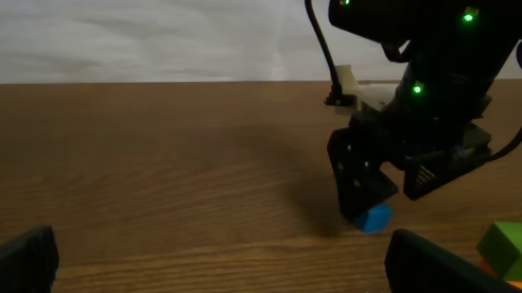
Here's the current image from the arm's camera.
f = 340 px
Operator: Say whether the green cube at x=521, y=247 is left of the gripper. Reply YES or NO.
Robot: NO
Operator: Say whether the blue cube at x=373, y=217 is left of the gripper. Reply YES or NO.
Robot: NO
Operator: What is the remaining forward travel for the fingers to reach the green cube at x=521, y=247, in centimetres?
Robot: 9.7
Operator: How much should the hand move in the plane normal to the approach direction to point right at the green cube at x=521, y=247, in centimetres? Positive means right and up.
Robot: [19.5, -9.7]
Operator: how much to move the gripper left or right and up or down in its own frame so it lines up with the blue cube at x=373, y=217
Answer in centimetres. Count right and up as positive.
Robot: [14.9, -16.0]
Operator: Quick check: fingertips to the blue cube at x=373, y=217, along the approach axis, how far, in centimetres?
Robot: 19.6
